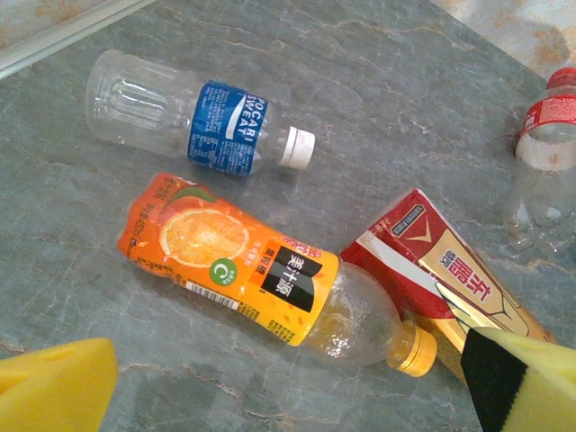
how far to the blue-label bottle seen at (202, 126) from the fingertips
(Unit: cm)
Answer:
18.4 cm
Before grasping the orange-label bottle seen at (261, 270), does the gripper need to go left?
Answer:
yes
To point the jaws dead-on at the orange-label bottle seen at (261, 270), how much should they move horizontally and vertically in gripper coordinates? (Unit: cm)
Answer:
left 1.5 cm, down 4.4 cm
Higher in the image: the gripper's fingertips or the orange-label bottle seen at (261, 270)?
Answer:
the orange-label bottle seen at (261, 270)
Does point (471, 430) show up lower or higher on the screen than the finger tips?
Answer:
lower
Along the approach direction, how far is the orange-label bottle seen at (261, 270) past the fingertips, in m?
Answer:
0.099 m
